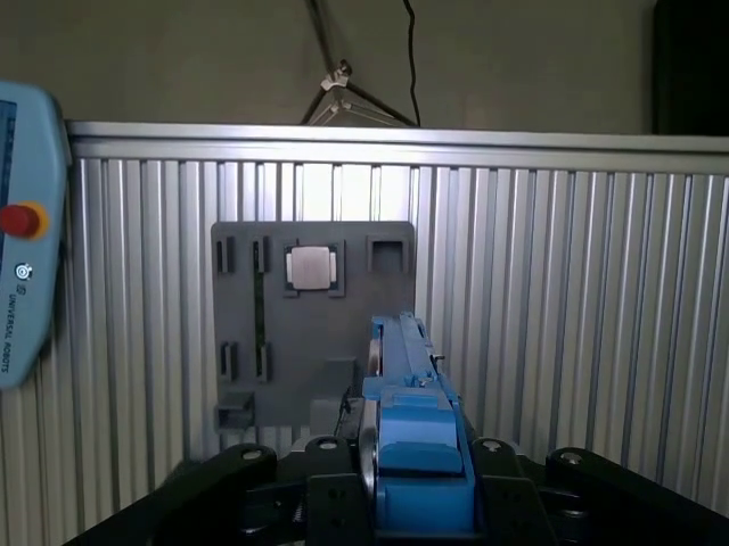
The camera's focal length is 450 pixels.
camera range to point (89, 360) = 0.469 meters.
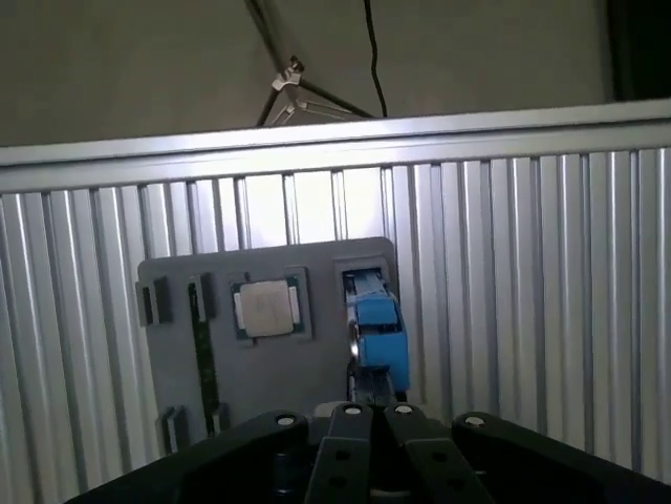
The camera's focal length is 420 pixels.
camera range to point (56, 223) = 0.333 meters.
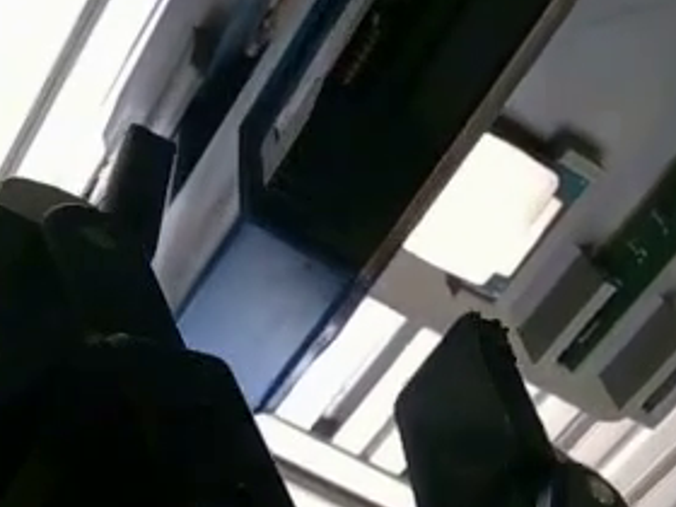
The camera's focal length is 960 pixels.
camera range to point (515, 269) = 0.294 meters.
